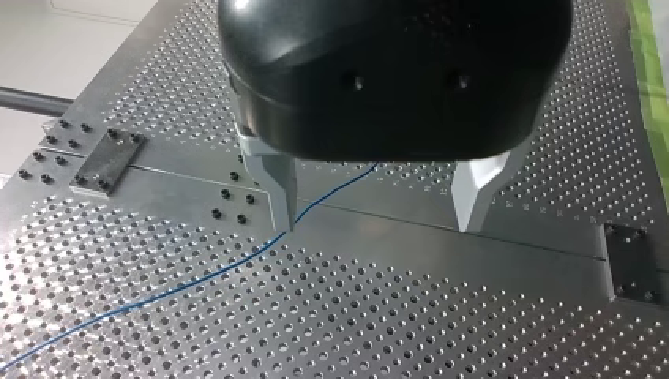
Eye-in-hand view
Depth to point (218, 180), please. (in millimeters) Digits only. 586
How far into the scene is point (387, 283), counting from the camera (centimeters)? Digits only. 51.1
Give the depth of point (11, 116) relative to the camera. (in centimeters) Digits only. 168.2
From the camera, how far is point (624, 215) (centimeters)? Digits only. 58.3
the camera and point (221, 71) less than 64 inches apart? Yes
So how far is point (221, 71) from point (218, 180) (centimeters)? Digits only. 21.3
